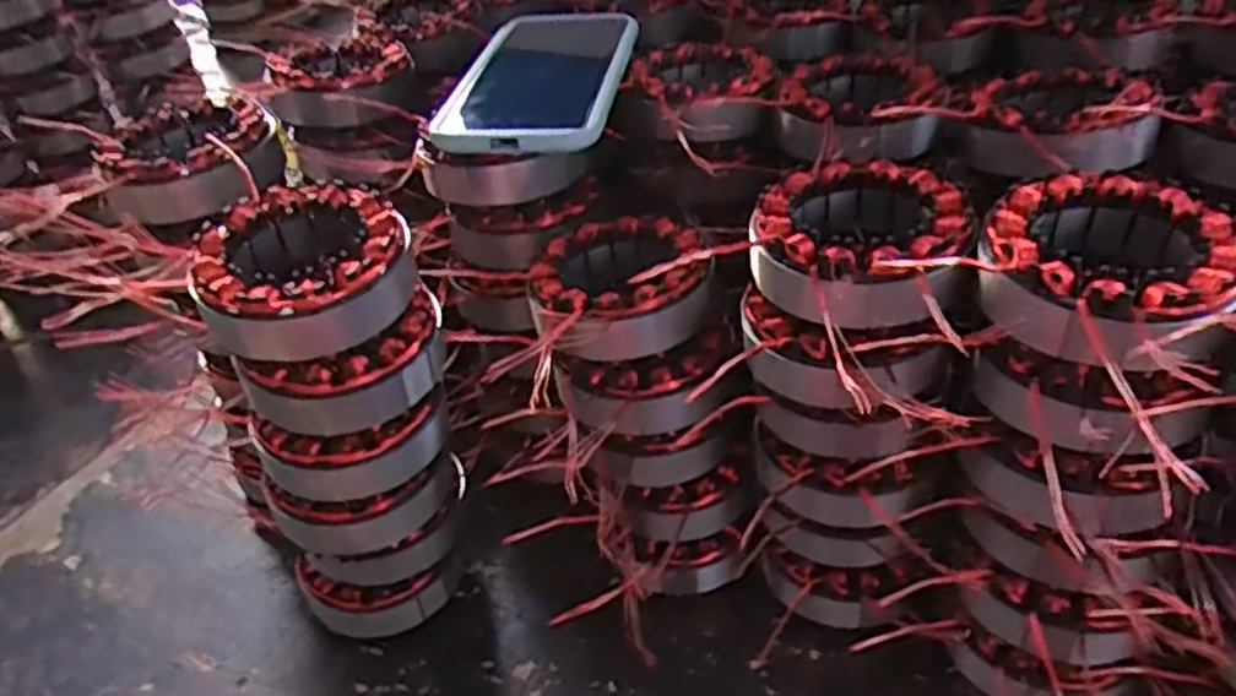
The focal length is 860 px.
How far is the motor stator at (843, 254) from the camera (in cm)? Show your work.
Opposite edges: (748, 233), (977, 233)
True size across the line of sight ≈ 9.3 cm
Apparent size = 977 - 748 = 229 px
Depth = focal length * true size / apparent size = 860 * 9.3 / 229 = 34.9 cm
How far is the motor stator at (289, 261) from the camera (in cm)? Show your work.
Opposite edges: (188, 273), (417, 271)
True size across the line of sight ≈ 9.7 cm
Apparent size = sqrt((417 - 188)^2 + (273 - 271)^2) = 229 px
Depth = focal length * true size / apparent size = 860 * 9.7 / 229 = 36.4 cm
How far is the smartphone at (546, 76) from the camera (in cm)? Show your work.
Opposite edges: (428, 139), (638, 24)
True size across the line of sight ≈ 12.9 cm
Apparent size = sqrt((638 - 428)^2 + (139 - 24)^2) = 239 px
Depth = focal length * true size / apparent size = 860 * 12.9 / 239 = 46.4 cm
